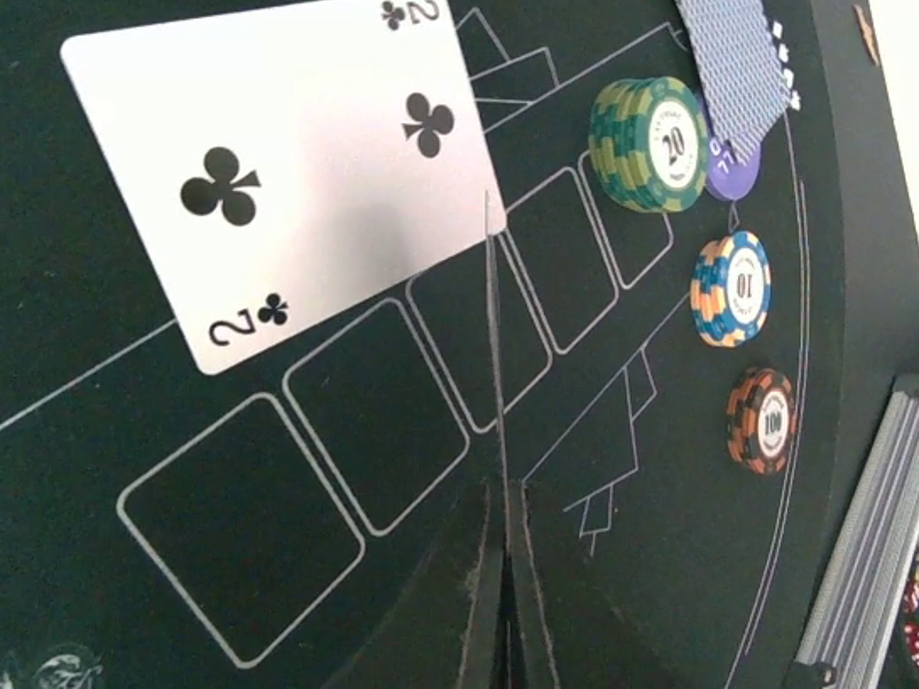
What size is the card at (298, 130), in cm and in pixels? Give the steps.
Real size ≈ 6.2 cm
Endpoints: (246, 12), (372, 295)
Apparent size = √((372 - 246)² + (295 - 12)²) = 310 px
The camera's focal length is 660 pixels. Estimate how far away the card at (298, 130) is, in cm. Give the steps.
Depth = focal length × real size / apparent size = 660 × 6.2 / 310 = 13.2 cm
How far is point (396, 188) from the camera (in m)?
0.15
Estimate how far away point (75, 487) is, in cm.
10.8
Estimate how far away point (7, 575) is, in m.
0.10
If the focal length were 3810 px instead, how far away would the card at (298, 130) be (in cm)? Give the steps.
Depth = focal length × real size / apparent size = 3810 × 6.2 / 310 = 76.2 cm
